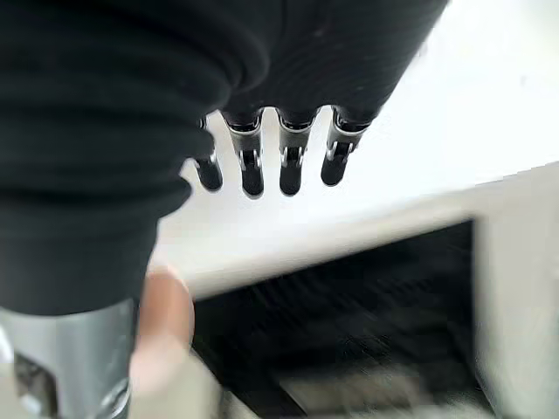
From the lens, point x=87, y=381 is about 6 cm away.
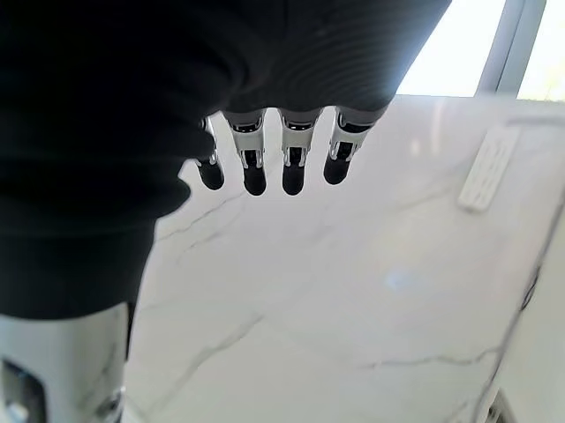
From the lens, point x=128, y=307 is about 6 cm away.
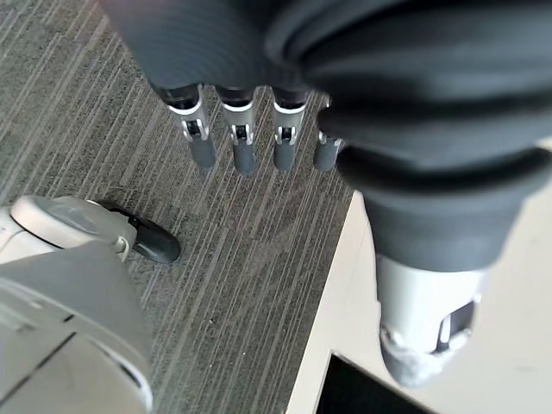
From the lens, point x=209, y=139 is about 15 cm away.
